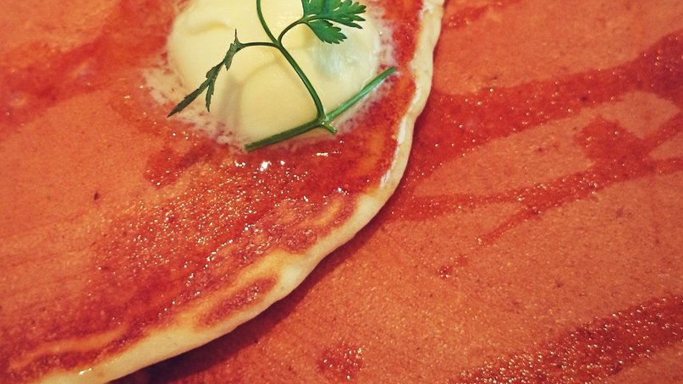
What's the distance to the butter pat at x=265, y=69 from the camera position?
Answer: 19.6 centimetres
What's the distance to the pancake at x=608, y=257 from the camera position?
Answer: 18.5 centimetres
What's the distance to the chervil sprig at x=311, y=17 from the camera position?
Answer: 19.1 centimetres
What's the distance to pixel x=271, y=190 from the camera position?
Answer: 19.4 centimetres
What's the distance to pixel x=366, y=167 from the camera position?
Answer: 19.2 centimetres
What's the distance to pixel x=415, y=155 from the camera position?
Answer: 19.9 centimetres
